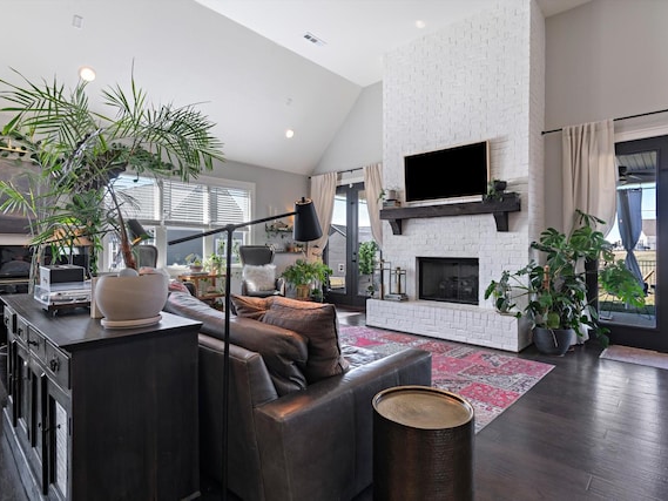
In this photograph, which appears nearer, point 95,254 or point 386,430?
point 386,430

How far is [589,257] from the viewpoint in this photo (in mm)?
3963

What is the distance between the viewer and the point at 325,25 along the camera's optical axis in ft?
15.5

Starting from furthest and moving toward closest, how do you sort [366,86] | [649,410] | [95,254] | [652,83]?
[366,86]
[652,83]
[95,254]
[649,410]

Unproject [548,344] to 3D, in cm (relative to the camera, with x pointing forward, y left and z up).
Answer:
(397, -231, -101)

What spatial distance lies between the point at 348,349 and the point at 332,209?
16.1 feet

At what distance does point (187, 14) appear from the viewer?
4.36m

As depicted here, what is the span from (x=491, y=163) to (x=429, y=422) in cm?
388

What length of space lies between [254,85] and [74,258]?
3.36 metres

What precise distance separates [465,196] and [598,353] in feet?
7.48

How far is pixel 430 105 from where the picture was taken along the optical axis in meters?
5.07

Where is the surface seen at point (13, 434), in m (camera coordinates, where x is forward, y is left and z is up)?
(2.24, 1.89, -1.09)

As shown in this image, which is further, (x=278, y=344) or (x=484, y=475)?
(x=484, y=475)

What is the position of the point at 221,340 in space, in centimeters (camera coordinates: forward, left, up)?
(177, 53, -43)

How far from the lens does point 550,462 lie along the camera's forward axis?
6.60 ft

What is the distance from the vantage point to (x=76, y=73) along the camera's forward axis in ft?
14.4

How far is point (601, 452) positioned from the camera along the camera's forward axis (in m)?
2.10

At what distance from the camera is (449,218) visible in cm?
490

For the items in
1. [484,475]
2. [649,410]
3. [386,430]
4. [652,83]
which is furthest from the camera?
[652,83]

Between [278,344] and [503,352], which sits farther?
[503,352]

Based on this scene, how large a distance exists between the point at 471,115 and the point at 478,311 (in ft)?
8.05

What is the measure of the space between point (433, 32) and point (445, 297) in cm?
360

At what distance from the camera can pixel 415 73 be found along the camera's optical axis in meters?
5.20
